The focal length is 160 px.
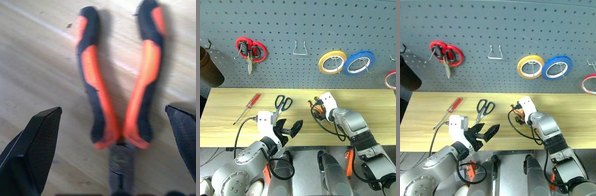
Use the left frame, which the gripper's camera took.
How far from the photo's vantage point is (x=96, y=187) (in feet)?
0.353

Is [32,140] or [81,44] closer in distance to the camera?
[32,140]

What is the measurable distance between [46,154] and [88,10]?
9.6cm

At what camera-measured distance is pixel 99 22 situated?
0.368 feet

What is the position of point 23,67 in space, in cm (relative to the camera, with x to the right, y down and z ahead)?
(-5.9, -2.4, 12.6)

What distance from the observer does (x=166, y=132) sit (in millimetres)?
105

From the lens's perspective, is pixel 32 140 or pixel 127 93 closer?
pixel 32 140

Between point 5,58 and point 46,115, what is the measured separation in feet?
0.262

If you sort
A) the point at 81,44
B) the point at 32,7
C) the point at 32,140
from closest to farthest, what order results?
1. the point at 32,140
2. the point at 81,44
3. the point at 32,7

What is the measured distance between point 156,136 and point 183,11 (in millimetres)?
90

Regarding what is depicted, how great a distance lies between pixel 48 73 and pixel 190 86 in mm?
102

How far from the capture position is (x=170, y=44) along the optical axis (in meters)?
0.112

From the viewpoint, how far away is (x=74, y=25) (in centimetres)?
12.4

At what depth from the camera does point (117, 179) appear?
9.9 centimetres

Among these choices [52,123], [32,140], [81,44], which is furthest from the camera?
[81,44]

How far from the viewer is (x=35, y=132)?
6.9cm

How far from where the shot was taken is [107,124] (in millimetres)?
98

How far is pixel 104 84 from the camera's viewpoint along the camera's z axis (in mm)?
116

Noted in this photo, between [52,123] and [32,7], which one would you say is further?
[32,7]

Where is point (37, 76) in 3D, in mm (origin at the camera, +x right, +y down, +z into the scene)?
(-47, -16, 123)

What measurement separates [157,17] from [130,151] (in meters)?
0.087

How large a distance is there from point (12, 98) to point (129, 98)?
0.292ft

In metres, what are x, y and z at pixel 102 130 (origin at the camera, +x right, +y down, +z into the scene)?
(0.003, 0.020, 0.098)
